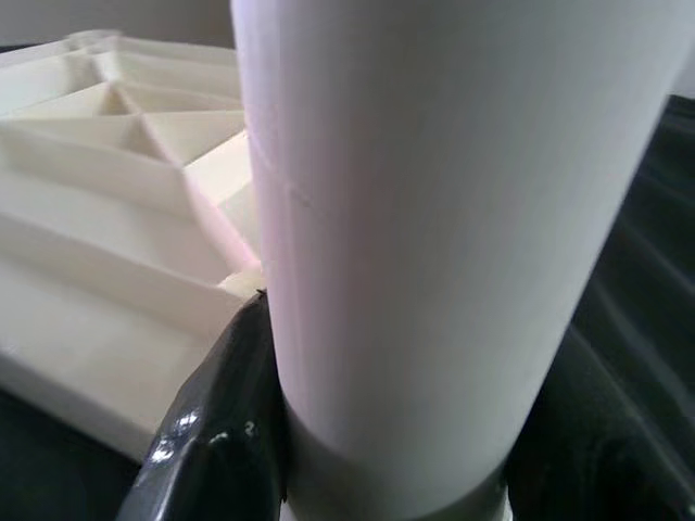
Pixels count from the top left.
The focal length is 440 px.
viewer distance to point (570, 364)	61 mm
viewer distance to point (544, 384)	60 mm
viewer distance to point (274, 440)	61 mm
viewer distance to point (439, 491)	59 mm
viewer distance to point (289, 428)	64 mm
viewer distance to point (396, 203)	46 mm
